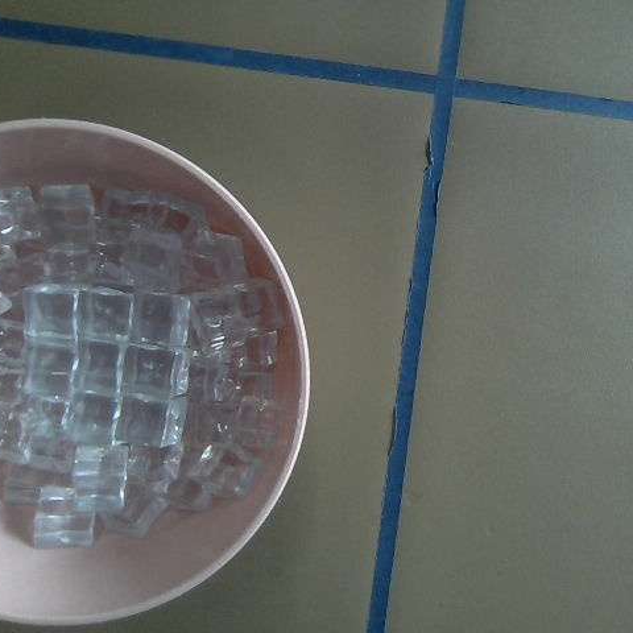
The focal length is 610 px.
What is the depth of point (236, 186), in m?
0.33
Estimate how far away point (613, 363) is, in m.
0.34
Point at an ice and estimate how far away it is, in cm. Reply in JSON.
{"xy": [61, 524], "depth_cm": 28.4}
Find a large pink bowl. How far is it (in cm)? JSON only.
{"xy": [121, 576], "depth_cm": 27.0}
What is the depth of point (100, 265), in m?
0.28
